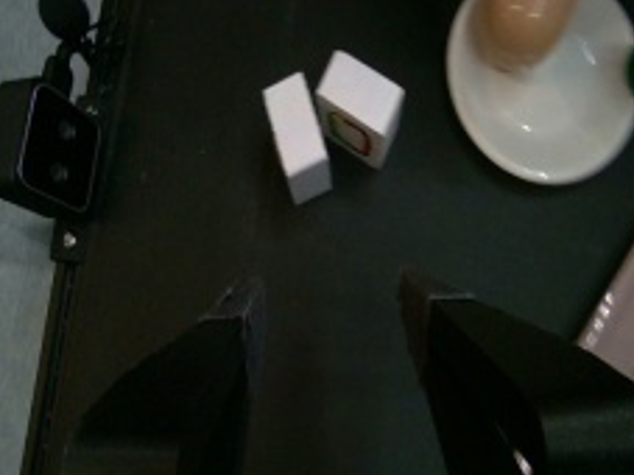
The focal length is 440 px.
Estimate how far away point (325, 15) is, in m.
0.33
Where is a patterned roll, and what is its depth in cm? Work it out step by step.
Location: (361, 107)
Endpoints: (318, 85), (395, 131)
Size in the image = sqrt((395 - 318)**2 + (131 - 85)**2) = 90 px
Physical size ~ 5.3 cm
Depth = focal length * physical size / size in the image = 440 * 5.3 / 90 = 25.9 cm
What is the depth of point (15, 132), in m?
0.25
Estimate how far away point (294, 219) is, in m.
0.30
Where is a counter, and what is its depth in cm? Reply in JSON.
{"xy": [286, 305], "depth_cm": 28.4}
